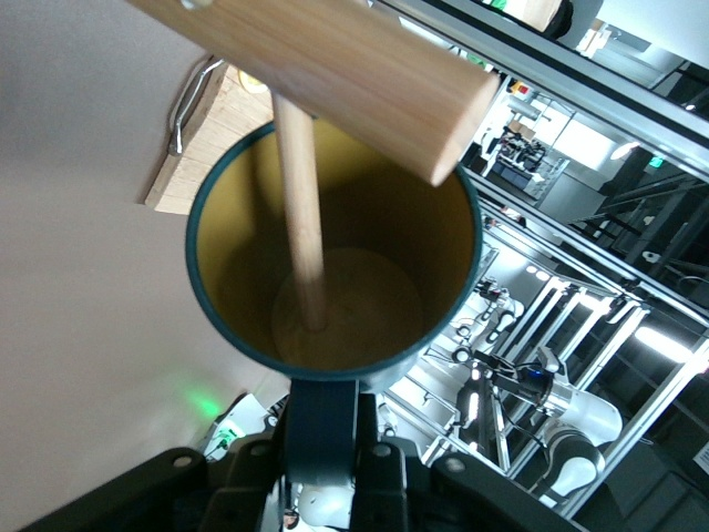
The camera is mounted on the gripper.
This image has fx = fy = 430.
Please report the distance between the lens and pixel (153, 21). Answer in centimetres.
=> Approx. 34.1 cm.
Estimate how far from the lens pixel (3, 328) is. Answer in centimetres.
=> Approx. 38.4 cm.
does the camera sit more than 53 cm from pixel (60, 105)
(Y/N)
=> N.
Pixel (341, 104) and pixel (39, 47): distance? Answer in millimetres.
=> Approx. 309 mm.
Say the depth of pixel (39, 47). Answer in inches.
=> Approx. 11.2 in.
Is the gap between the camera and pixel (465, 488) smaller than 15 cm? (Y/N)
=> Y.
